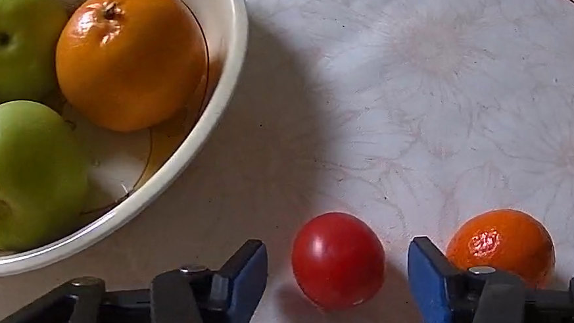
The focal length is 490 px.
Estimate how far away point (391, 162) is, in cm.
20.5
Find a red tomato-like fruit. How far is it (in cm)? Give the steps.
Pixel: (336, 254)
Edges: (324, 213), (352, 305)
Size in the image = √((352 - 324)² + (305 - 213)²) = 96 px
True size ≈ 3.2 cm
Depth = focal length · true size / size in the image = 490 · 3.2 / 96 = 16.3 cm
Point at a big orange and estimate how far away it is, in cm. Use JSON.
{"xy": [132, 49], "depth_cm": 16.5}
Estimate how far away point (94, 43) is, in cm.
16.1
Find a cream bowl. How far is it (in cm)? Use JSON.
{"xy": [132, 168], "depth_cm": 18.8}
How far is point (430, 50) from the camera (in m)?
0.242
